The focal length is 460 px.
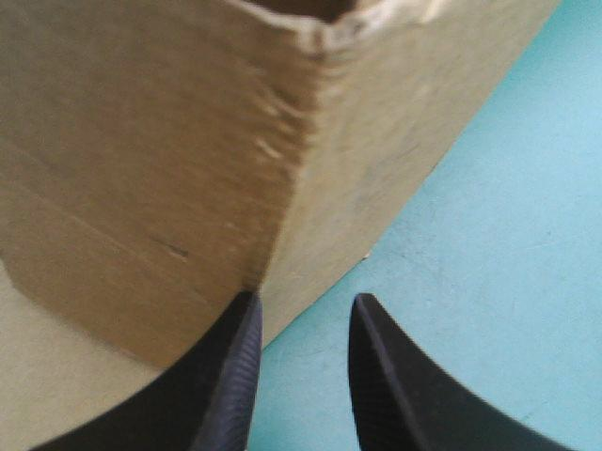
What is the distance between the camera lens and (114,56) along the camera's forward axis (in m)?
0.085

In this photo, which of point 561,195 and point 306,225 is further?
point 561,195

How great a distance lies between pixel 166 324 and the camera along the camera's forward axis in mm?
166

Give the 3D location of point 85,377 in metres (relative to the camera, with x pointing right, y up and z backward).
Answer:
(-0.094, -0.076, -0.206)

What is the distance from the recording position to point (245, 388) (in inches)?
3.82

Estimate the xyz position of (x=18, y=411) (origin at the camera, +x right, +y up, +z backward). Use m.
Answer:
(-0.118, -0.087, -0.196)

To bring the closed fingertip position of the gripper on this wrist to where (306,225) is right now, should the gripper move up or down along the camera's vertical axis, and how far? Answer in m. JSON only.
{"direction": "up", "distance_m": 0.027}

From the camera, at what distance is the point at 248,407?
0.104 metres

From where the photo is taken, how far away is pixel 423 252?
25.9 cm

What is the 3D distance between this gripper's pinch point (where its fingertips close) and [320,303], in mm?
116

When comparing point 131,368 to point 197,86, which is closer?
point 197,86

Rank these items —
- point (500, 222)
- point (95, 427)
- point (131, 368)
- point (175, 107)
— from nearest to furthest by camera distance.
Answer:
point (95, 427), point (175, 107), point (131, 368), point (500, 222)

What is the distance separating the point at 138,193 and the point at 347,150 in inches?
2.06

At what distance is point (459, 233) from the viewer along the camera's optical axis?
267 mm

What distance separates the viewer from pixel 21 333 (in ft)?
0.690

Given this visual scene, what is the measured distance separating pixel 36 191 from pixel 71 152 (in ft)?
0.110

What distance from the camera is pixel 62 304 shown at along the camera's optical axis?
203mm

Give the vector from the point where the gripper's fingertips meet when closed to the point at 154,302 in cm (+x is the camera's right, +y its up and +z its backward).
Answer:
(-5.0, -0.1, -3.3)

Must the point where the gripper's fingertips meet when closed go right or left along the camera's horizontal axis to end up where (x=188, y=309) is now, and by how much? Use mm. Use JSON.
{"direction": "left", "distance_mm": 37}

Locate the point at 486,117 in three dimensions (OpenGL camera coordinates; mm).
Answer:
(124, 57, -309)

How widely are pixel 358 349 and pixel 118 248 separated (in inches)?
3.09

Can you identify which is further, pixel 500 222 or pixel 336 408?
pixel 500 222

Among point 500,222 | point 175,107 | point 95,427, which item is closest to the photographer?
point 95,427

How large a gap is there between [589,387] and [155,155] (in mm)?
248

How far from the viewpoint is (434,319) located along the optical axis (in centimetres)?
24.2

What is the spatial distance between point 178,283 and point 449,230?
0.178m

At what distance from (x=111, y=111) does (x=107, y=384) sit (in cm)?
15.5
